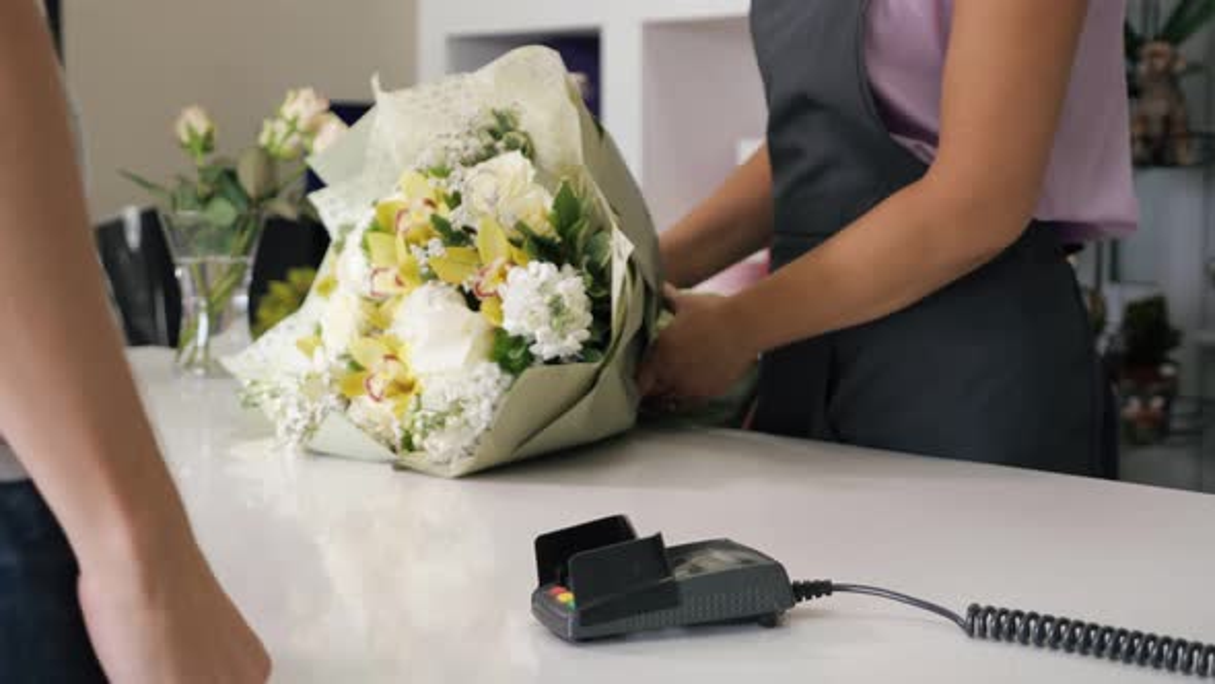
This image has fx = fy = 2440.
What's the bouquet of flowers's width?
A: 0.38 metres B: 0.18 metres C: 0.08 metres D: 0.80 metres
A
What distance is there between the bouquet of flowers at (466, 283) and the glass vase at (213, 285)?
A: 1.38 metres B: 0.65 metres C: 2.91 metres
B
Range to the bouquet of flowers?
A: 1.37 metres B: 3.93 metres C: 0.81 metres D: 2.32 metres
D
How far from the camera would you say the glass vase is?
A: 1.48 metres B: 2.88 metres
B
So how long's the glass vase?
A: 0.19 metres B: 0.11 metres
A
